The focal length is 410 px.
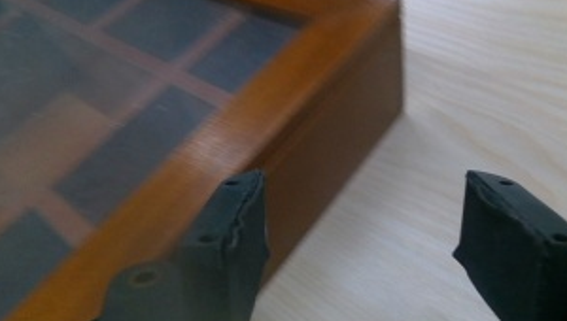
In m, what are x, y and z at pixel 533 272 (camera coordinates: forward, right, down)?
(0.067, 0.044, 0.020)

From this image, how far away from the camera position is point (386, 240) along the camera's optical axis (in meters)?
0.162

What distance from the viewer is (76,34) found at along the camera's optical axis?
0.219m

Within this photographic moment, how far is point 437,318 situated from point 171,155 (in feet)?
0.366

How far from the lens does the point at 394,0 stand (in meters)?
0.163

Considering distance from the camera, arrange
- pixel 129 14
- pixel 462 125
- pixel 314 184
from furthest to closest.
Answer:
pixel 129 14 → pixel 462 125 → pixel 314 184

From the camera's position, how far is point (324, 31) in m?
0.162

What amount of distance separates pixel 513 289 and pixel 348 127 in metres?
0.102

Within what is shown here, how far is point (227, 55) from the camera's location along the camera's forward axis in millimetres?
176

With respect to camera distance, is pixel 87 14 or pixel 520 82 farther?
pixel 87 14

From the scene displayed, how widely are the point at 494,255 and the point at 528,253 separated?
0.49 inches

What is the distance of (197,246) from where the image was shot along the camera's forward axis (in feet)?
0.225

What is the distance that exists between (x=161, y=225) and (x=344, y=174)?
8.9 centimetres

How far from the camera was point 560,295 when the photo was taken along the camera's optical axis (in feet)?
0.214

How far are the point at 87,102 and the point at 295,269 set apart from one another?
0.368ft

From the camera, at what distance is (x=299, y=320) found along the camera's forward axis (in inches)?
6.01

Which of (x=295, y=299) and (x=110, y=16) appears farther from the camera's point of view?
(x=110, y=16)

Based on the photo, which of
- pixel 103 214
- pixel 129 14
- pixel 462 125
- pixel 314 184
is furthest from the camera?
pixel 129 14

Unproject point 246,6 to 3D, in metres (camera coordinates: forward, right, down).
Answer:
(0.191, -0.016, -0.070)

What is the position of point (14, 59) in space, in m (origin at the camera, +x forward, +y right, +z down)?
(0.219, -0.132, -0.050)

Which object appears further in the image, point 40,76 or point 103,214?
point 40,76

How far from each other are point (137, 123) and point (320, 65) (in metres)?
0.075

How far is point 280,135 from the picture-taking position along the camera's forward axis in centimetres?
13.9
